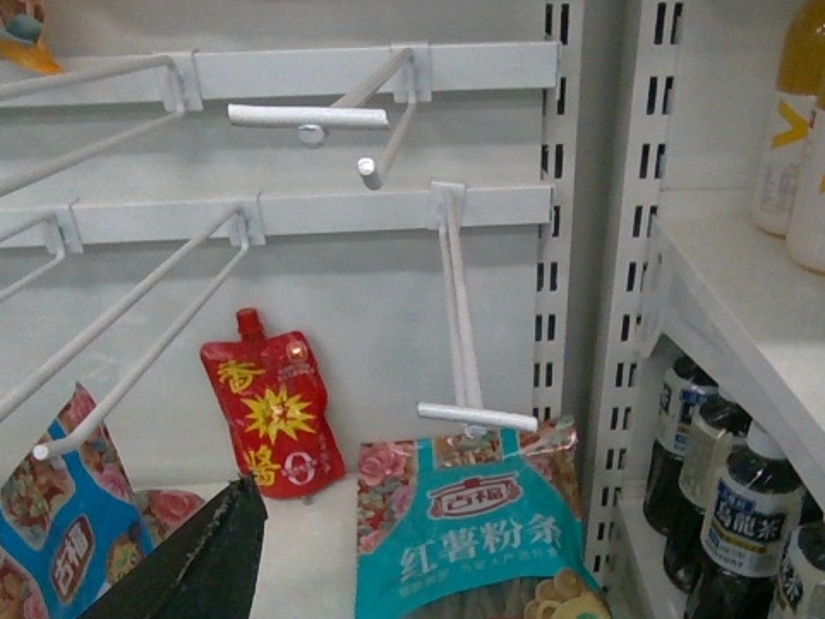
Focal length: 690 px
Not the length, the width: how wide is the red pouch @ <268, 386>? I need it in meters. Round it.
Probably around 0.09 meters.
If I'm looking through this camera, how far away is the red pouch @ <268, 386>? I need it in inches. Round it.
About 23 inches.
